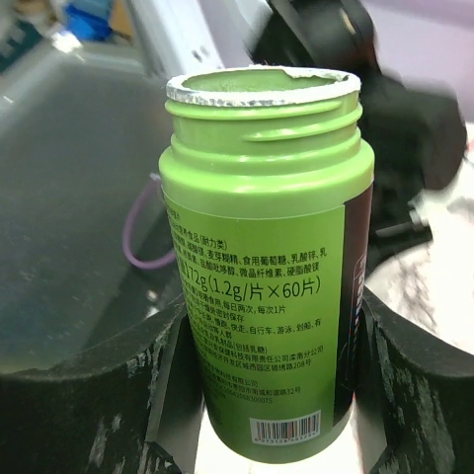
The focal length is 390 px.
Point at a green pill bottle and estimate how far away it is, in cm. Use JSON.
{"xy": [268, 162], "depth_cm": 6.9}
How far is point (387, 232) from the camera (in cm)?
36.6
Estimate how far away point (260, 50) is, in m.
0.273
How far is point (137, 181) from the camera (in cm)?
58.7
